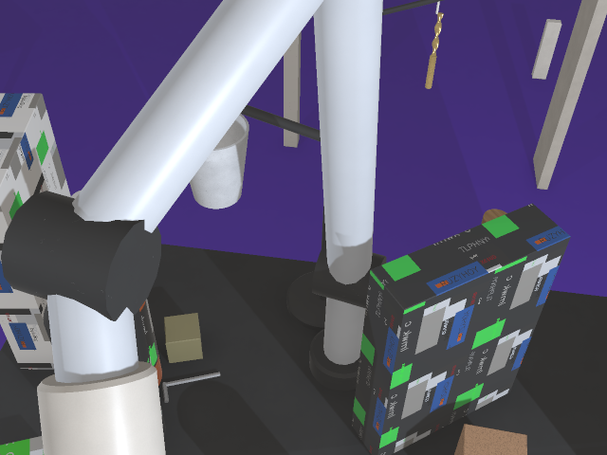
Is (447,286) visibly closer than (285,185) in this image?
Yes

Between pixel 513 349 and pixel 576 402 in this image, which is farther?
pixel 576 402

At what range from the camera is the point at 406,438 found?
824mm

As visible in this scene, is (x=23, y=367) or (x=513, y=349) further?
(x=23, y=367)

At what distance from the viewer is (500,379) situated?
853mm

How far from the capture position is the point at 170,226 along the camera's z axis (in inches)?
94.53

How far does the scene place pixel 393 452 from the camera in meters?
0.831

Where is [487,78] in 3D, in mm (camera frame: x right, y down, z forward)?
(792, -644, 3090)

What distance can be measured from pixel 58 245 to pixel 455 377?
51.6 centimetres

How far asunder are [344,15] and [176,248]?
25.66 inches

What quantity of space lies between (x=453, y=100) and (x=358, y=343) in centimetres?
227.7

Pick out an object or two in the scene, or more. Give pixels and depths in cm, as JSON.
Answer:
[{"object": "hex key", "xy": [185, 381], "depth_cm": 89.5}, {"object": "block", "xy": [183, 337], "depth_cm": 89.5}]

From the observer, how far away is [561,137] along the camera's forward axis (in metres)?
2.405

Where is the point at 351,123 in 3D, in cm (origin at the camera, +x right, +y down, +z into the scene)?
(3.8, -8.1, 56.1)

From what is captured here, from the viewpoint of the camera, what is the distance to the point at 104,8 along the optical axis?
348.0cm

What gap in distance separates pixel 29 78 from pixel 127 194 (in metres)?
2.896

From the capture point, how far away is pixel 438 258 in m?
0.679

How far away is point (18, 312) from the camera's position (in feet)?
2.720
